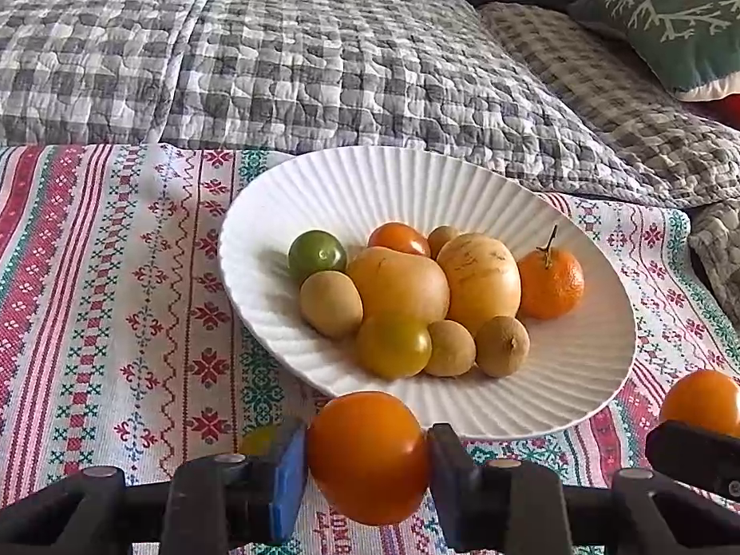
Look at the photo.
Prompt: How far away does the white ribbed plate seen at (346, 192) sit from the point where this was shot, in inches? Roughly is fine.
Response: The depth is 13 in.

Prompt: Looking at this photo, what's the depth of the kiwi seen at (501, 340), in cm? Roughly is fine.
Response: Close to 26 cm.

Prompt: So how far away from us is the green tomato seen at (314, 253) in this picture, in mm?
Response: Estimated at 267 mm.

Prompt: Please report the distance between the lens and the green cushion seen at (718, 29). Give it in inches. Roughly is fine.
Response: Around 19 in.

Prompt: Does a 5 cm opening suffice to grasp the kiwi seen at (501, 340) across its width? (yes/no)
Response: Yes

